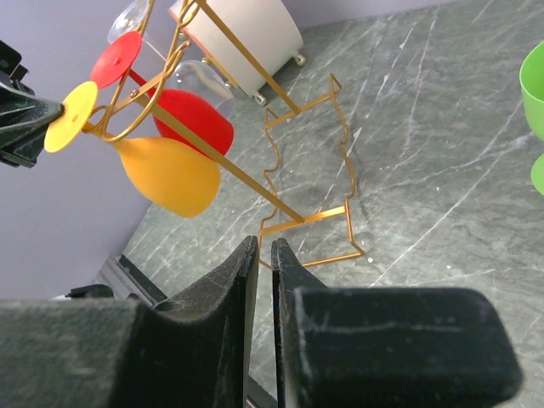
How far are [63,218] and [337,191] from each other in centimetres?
64.1

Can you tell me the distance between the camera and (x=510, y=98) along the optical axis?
442 mm

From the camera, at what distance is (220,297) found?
0.259ft

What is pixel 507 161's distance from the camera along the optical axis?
1.337ft

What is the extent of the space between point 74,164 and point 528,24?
89.2 cm

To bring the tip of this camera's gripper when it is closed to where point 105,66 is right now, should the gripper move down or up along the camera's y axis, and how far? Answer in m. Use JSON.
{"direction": "up", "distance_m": 0.162}

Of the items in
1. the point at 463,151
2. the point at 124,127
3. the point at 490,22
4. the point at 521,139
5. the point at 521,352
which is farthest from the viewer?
the point at 124,127

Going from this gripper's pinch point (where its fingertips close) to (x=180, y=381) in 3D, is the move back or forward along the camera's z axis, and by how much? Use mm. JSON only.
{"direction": "back", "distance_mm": 103}

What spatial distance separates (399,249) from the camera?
0.436m

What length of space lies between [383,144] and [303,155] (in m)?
0.152

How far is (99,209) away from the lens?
0.822m

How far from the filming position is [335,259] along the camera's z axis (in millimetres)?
480

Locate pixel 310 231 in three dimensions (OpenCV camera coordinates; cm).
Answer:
(5.1, 4.8, 53.2)

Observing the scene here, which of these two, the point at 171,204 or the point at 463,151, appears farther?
the point at 463,151

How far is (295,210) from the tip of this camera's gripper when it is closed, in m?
0.423

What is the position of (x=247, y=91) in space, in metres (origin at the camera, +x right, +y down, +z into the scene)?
(-0.066, -0.236, 0.715)

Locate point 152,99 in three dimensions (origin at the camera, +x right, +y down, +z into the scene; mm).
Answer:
(-106, -87, 281)

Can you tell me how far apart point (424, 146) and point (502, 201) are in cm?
13.3

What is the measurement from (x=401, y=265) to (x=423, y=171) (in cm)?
13.9

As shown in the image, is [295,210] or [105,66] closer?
[105,66]

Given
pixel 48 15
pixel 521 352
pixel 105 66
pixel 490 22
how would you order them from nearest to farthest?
pixel 521 352
pixel 105 66
pixel 490 22
pixel 48 15

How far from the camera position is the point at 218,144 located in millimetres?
420

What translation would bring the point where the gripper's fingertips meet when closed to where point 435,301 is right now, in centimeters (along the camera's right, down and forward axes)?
(1.9, -0.7, -11.6)

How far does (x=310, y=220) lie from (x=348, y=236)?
6.9 cm

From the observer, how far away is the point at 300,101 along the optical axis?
70.0 cm

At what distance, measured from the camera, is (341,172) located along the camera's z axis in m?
0.551

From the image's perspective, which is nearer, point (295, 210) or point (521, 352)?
point (521, 352)
